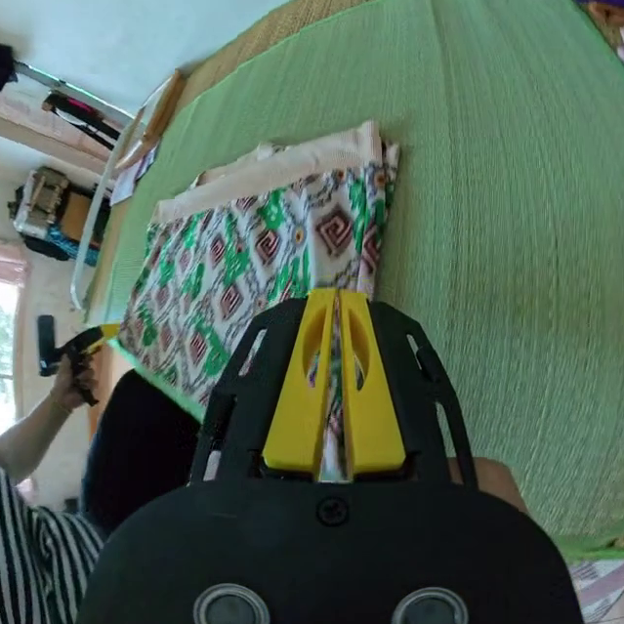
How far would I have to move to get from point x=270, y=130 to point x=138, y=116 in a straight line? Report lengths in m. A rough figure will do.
1.38 metres
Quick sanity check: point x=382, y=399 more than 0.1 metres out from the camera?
no
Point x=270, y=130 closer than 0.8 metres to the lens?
yes
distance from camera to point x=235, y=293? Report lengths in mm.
426 millimetres
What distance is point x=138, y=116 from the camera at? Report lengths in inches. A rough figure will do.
45 inches
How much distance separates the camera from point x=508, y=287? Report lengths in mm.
193 millimetres
